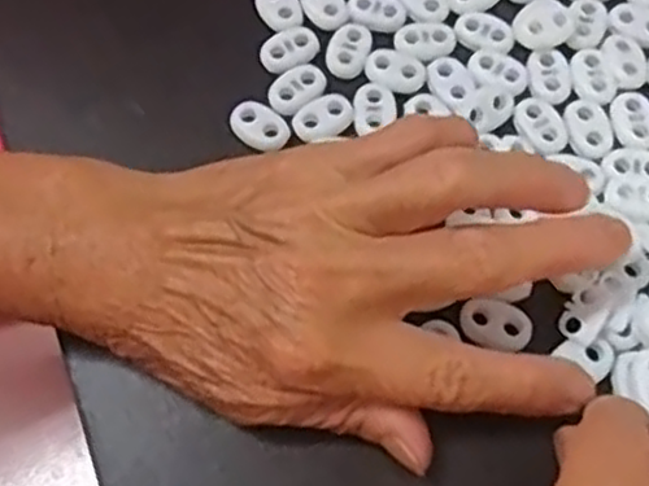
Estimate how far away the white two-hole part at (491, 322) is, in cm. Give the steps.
Edges: (459, 324), (532, 324)
Physical size ≈ 2.3 cm
Size in the image = 532 − 459 = 73 px
Focal length ≈ 880 px
Distance from the camera = focal length × physical size ÷ size in the image = 880 × 2.3 ÷ 73 = 27.7 cm
